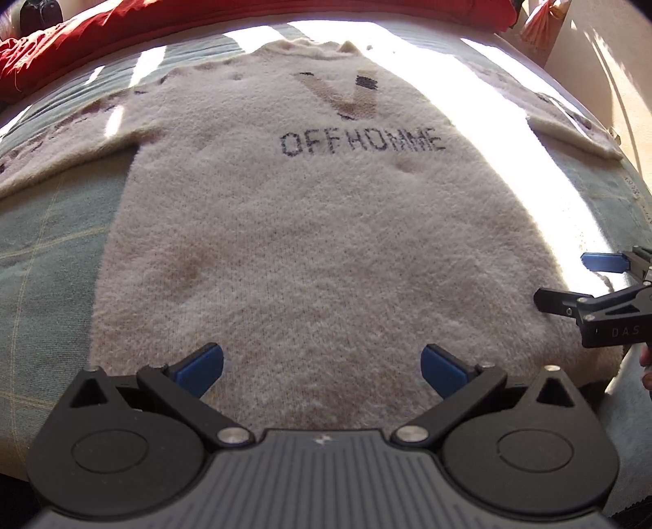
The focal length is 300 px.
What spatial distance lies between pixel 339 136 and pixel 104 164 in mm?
242

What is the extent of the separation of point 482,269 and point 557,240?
111 millimetres

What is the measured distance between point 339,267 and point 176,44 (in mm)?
627

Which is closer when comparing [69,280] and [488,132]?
[69,280]

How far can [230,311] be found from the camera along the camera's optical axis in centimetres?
17.0

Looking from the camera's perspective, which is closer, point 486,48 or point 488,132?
point 488,132

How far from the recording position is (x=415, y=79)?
0.329 m

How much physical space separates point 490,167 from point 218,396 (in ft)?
0.979

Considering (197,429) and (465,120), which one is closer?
(197,429)

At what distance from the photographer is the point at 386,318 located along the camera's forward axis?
175 mm

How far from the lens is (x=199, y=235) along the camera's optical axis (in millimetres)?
192

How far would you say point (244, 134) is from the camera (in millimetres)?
248

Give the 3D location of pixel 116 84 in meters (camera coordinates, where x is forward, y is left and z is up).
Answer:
(0.355, 0.357, 0.329)

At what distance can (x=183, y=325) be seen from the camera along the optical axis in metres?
0.163

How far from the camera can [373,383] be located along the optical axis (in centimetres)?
15.7

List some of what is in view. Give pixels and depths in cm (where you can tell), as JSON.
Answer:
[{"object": "cream sweater", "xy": [309, 243], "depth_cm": 19.5}, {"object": "pale green checked blanket", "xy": [44, 252]}]

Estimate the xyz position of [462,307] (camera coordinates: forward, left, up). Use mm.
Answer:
(183, -91, -21)

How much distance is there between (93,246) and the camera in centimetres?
19.4
